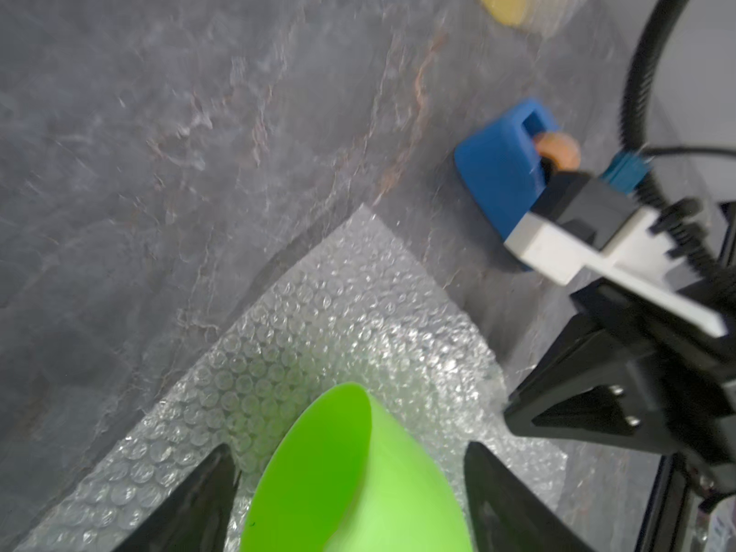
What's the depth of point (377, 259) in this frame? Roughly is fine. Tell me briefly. Judging by eye, point (377, 259) is 21 centimetres from the camera.
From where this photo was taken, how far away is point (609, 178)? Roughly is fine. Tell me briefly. The z-distance from the camera to point (609, 178) is 16 centimetres.
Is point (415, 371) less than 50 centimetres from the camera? Yep.
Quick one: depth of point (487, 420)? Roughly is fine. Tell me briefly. The depth of point (487, 420) is 24 centimetres.
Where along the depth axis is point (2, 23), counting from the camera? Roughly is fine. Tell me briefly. Measured from the camera, point (2, 23) is 14 centimetres away.
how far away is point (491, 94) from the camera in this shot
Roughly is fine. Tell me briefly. The range from the camera to point (491, 94) is 29 centimetres.
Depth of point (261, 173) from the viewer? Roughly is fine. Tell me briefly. Point (261, 173) has a depth from the camera of 18 centimetres.
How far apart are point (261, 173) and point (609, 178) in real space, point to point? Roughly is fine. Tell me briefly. Going straight from point (261, 173) to point (609, 178) covers 19 centimetres.
